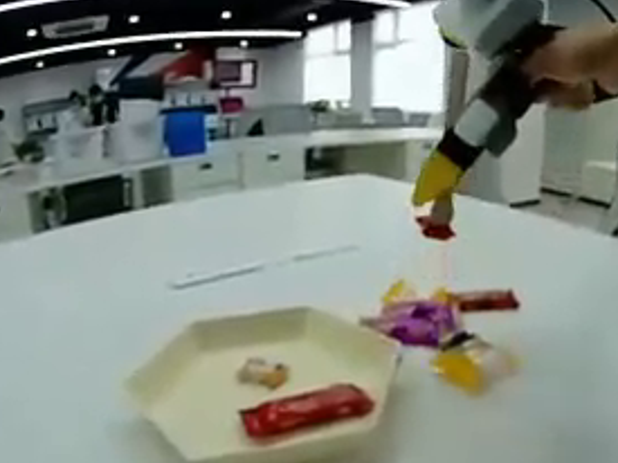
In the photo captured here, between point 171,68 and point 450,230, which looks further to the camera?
point 171,68

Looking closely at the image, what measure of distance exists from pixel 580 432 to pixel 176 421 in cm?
30.2

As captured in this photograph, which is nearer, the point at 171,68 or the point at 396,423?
the point at 396,423

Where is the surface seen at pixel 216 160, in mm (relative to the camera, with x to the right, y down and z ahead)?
(-503, -390, 2543)

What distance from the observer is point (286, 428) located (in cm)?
30.5

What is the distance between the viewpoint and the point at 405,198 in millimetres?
1096

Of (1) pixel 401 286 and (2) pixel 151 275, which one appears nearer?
(1) pixel 401 286

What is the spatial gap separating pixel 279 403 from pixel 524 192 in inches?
185.60

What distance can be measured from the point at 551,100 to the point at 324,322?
10.86 inches

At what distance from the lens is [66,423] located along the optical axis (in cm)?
33.3

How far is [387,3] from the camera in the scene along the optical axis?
5504mm

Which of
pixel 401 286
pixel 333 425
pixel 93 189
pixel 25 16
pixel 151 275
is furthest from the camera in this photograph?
pixel 25 16

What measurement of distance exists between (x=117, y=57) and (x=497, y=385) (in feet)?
24.168

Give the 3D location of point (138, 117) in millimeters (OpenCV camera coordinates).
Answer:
(-947, -642, 2463)

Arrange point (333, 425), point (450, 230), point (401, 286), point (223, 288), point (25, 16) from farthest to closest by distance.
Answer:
point (25, 16), point (223, 288), point (401, 286), point (450, 230), point (333, 425)

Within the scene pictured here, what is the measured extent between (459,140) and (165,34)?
689.9cm

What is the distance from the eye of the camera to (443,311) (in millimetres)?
465

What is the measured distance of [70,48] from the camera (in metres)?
6.006

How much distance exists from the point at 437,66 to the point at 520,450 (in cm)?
554.9

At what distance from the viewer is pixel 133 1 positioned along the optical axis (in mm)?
5566

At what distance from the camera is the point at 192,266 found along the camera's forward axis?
0.696 m

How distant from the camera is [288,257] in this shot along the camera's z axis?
2.334 ft

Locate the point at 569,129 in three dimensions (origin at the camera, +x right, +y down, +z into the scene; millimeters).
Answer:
(2752, -1212, 4542)
